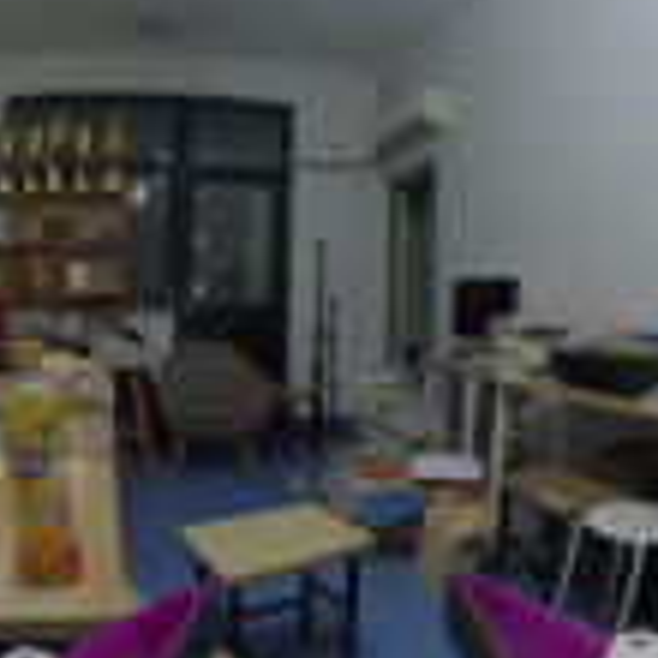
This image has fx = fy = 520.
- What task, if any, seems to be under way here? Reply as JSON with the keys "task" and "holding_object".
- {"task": "no clear task yet; the open gripper is facing into the room", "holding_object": false}
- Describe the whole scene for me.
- This is a cluttered room with white walls, a dark-framed door and an air conditioner mounted high on the wall. A drink bottle stands on a table at the left, a small stool-like table is in the middle, and piles of books and papers sit on the right near a desk with a monitor. A shelf topped with a row of gold trophy-like objects stands at the back left, near a grey rounded chair.
- Determine whether the bottle located at [20, 421] is positioned farther from the camera than pixel [218, 415]. Yes or no?
- No
- What's the range from the camera to pixel [302, 254]? Reply in plain English.
- Estimated at 4.21m.
- Pixel [499, 218] is how far from the bottle located at [20, 421]? Reply in plain English.
- I'd say 2.89m.
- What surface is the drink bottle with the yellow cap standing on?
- It is standing on a light wooden tabletop.
- For this photo, is the low wooden table located at [278, 553] or the spot located at [50, 535] closer to the camera? Reply in plain English.
- the spot located at [50, 535]
